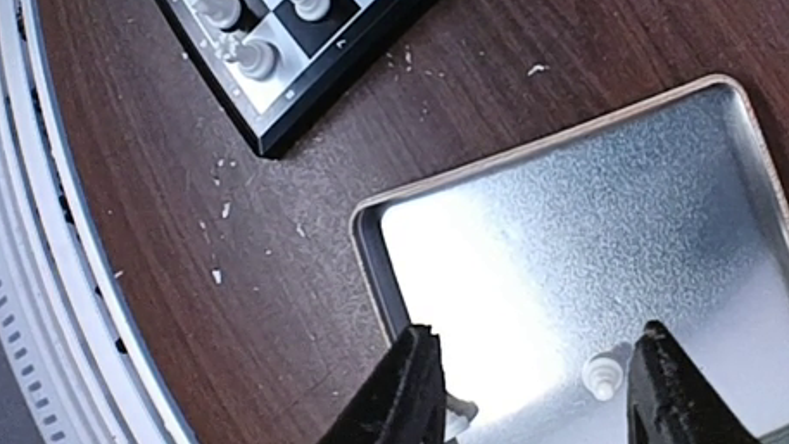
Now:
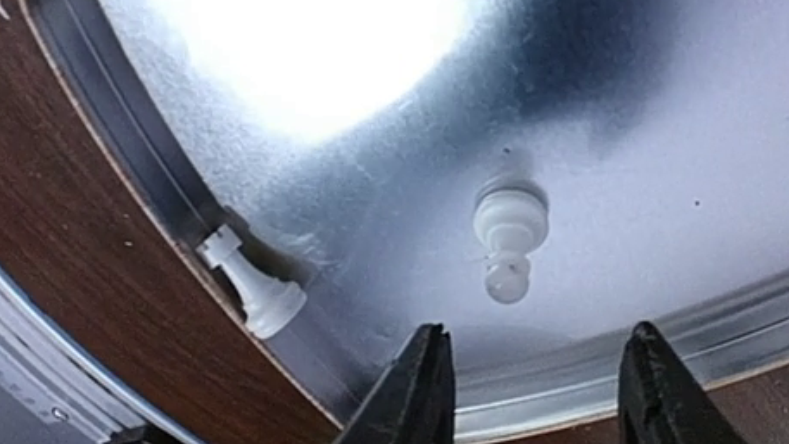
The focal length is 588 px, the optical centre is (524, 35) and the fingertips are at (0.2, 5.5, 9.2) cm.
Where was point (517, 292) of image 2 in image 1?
[609, 398]
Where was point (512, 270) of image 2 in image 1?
[606, 381]
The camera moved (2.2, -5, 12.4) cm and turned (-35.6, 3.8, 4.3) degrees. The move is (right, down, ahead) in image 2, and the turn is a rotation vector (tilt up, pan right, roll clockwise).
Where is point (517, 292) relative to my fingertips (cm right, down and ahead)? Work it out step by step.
Match in image 1: (609, 398)
Lens distortion: too large to triangulate
Depth ≈ 10.4 cm
Right of the camera ≈ -0.1 cm
Down from the camera ≈ 4.9 cm
From the fingertips = (right, down, depth) − fingertips = (-0.1, 4.9, 10.4) − (0.2, 5.5, 9.2) = (-0.3, -0.6, 1.2) cm
Between the fingers? maybe
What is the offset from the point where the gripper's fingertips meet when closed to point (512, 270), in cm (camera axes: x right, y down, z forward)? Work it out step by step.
Match in image 1: (606, 381)
Lens distortion: too large to triangulate
Depth ≈ 10.6 cm
Right of the camera ≈ -0.2 cm
Down from the camera ≈ 4.5 cm
From the fingertips = (right, down, depth) − fingertips = (-0.2, 4.5, 10.6) − (0.2, 5.5, 9.2) = (-0.4, -1.0, 1.4) cm
Between the fingers? no
